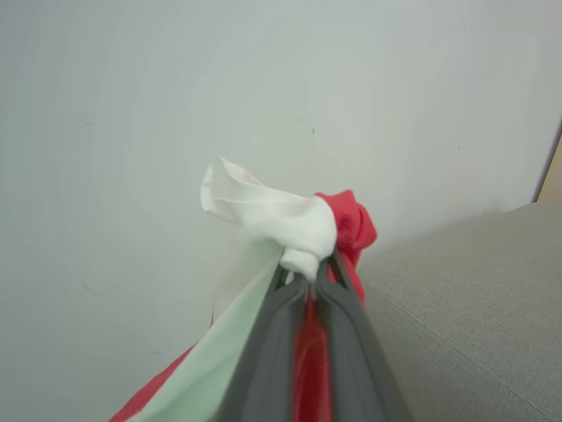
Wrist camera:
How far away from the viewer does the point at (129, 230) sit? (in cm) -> 45.3 centimetres
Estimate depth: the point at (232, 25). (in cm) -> 43.2 centimetres
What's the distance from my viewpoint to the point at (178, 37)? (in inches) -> 15.9 inches
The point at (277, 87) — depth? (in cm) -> 49.8 centimetres
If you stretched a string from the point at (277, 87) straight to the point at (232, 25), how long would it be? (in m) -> 0.112 metres
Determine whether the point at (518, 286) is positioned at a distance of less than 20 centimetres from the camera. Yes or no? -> no
